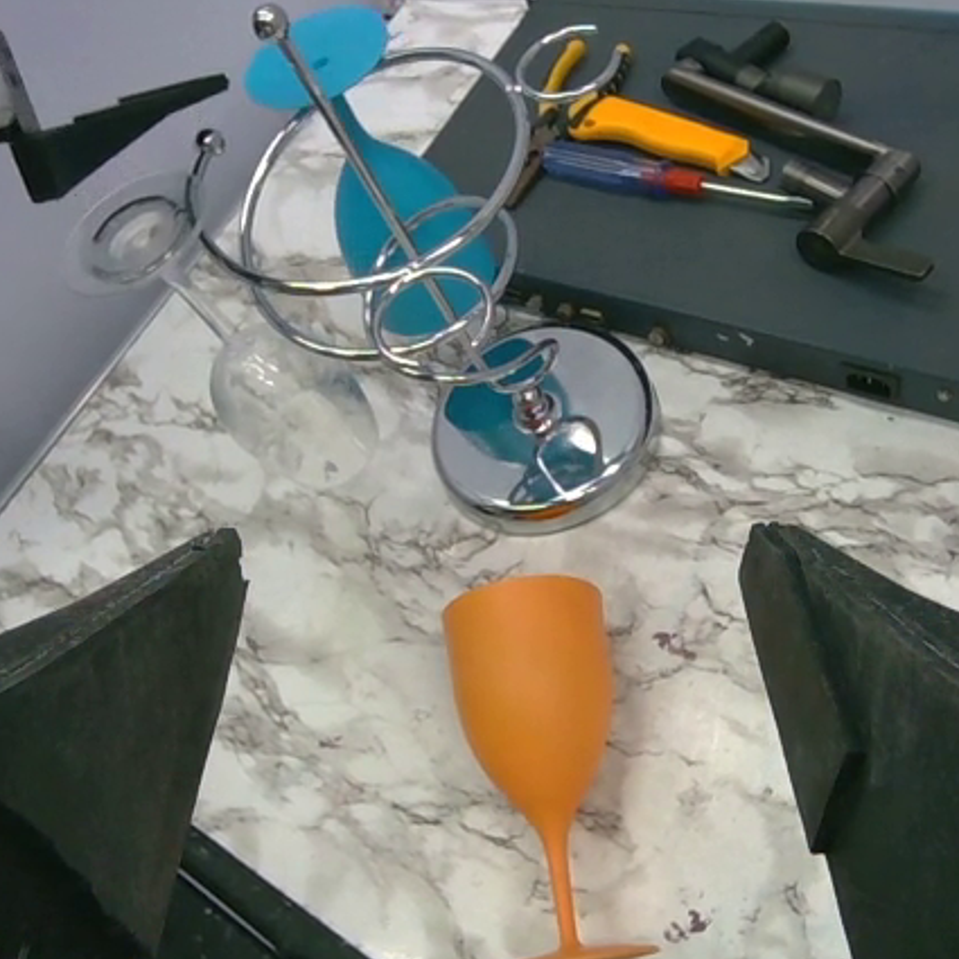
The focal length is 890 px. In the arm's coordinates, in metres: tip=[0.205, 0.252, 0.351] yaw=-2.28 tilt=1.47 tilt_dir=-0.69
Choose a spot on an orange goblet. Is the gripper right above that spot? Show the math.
Orange goblet: at (522, 637)
Where the gripper would land: (732, 861)
Offset right in the image ≈ -0.077 m
Offset up in the image ≈ 0.090 m
Image right, in the arm's axes = (cos(yaw), sin(yaw)) = (cos(-2.28), sin(-2.28)) = (-0.651, -0.759)
Image up, in the arm's axes = (-sin(yaw), cos(yaw)) = (0.759, -0.651)
Move = offset right × image right + offset up × image up = -0.077 × (-0.651, -0.759) + 0.090 × (0.759, -0.651) = (0.118, 0.000) m
Goal = tip + move = (0.205, 0.252) + (0.118, 0.000) = (0.323, 0.252) m
Distance to move = √(0.118² + 0.000²) = 0.118 m
Lined up (within 0.02 m)? 0.118 ≥ 0.02, so no
